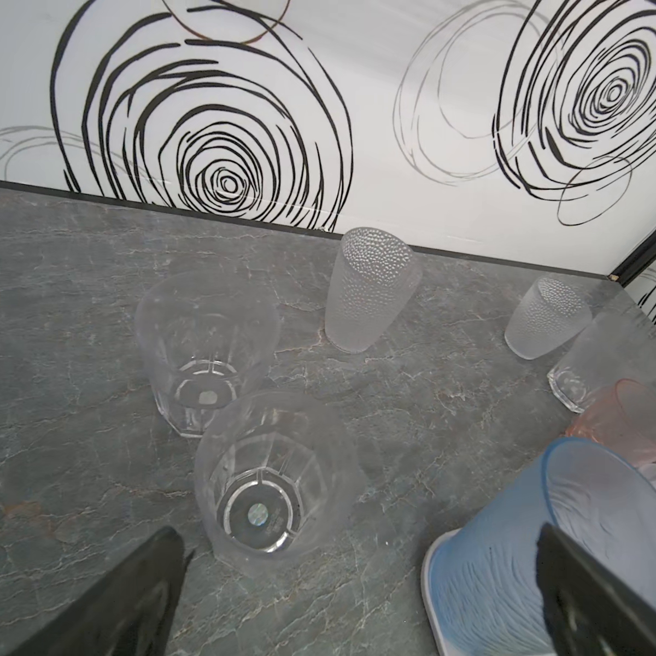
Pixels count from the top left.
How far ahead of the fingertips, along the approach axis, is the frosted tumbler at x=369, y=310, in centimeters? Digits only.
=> 23.0
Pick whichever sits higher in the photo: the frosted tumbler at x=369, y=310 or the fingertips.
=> the frosted tumbler at x=369, y=310
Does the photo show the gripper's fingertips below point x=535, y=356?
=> yes
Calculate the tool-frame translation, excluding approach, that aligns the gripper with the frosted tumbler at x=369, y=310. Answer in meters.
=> 0.011 right; 0.038 down
